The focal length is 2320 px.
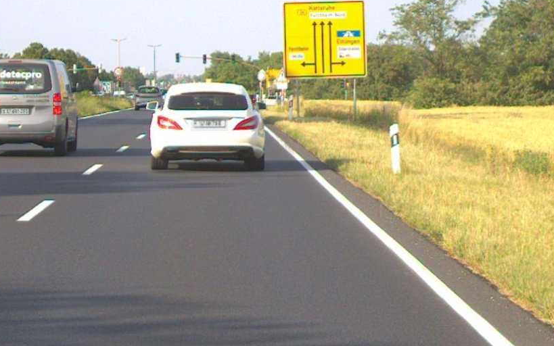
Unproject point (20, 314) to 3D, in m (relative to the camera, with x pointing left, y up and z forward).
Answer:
(1.64, -0.90, 14.77)

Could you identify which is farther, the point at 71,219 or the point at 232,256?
the point at 71,219

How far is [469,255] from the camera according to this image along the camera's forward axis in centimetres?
1986

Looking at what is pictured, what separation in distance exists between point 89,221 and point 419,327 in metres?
10.4

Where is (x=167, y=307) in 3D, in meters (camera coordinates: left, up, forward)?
(0.72, -0.88, 15.23)

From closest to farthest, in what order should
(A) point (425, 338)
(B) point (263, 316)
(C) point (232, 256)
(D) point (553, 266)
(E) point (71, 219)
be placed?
(A) point (425, 338) < (B) point (263, 316) < (D) point (553, 266) < (C) point (232, 256) < (E) point (71, 219)

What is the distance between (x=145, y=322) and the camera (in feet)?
47.5

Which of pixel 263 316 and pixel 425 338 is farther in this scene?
pixel 263 316

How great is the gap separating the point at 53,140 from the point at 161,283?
2618 centimetres

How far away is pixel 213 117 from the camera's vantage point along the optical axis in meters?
36.3

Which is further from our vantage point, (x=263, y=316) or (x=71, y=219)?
(x=71, y=219)

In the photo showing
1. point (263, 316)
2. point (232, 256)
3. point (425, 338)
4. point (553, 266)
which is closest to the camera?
point (425, 338)

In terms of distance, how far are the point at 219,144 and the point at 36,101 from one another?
7.58m

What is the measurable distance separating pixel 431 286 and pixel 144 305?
243cm

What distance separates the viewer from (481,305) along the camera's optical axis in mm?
15591

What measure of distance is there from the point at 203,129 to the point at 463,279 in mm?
18903

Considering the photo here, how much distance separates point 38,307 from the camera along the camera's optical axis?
50.1 ft

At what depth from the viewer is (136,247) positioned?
807 inches

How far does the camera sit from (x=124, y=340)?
13613 millimetres

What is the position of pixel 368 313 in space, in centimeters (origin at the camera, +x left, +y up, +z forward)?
(-60, -91, 1514)

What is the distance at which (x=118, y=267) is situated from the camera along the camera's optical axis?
61.6ft

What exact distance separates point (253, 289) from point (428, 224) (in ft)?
24.0

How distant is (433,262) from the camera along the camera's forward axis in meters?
19.1
